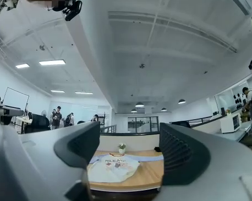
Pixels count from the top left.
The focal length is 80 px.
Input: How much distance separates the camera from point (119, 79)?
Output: 4.42 meters
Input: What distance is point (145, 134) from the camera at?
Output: 1.30 meters
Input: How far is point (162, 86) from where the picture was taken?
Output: 5.16 meters
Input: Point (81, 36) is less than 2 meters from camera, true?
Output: yes
